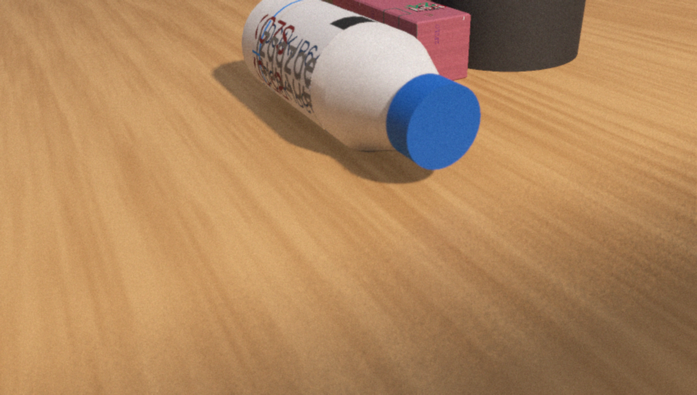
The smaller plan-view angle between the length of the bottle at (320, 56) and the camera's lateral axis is 62 degrees.
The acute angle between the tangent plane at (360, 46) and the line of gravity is 55 degrees.
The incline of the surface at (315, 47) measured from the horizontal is 48 degrees.
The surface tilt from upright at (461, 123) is 0 degrees.
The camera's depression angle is 30 degrees.
